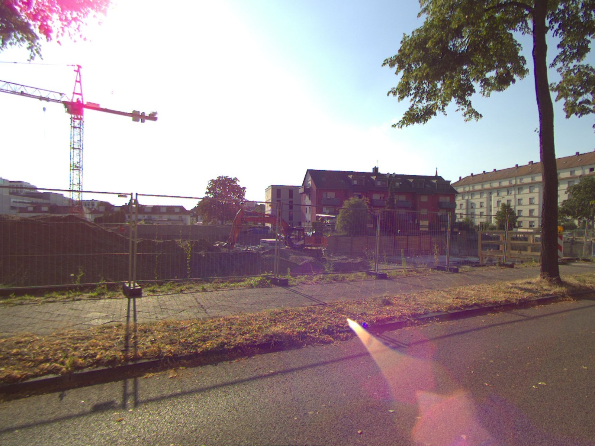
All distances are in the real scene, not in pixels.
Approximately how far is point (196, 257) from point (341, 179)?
6244 cm

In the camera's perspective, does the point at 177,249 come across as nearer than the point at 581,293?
No

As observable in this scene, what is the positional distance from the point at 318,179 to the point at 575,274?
6552 centimetres

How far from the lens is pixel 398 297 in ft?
24.6

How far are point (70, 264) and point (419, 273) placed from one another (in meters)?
12.7

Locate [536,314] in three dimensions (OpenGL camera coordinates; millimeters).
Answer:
(4380, -1609, -6867)

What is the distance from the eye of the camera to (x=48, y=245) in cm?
1384

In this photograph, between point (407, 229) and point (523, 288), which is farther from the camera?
point (407, 229)

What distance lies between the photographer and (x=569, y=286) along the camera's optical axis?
31.0ft

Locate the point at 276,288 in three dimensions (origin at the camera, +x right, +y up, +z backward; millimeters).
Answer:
(-468, -1396, -8153)

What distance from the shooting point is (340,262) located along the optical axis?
122ft

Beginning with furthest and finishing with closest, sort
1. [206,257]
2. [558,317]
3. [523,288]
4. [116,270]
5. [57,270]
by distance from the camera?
1. [206,257]
2. [116,270]
3. [57,270]
4. [523,288]
5. [558,317]

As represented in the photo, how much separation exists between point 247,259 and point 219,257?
2.67 meters

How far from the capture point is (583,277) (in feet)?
35.9

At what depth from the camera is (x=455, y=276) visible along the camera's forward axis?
10820 mm

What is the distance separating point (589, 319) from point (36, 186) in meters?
9.98

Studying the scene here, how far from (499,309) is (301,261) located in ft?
56.2

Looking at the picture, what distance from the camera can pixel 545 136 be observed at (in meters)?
9.98

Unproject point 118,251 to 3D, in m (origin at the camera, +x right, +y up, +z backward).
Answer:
(-7.92, -1.22, -15.90)

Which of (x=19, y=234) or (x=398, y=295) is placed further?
(x=19, y=234)

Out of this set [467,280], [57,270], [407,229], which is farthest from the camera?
[407,229]

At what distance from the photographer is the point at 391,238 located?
60361mm

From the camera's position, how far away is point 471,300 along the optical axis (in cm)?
741
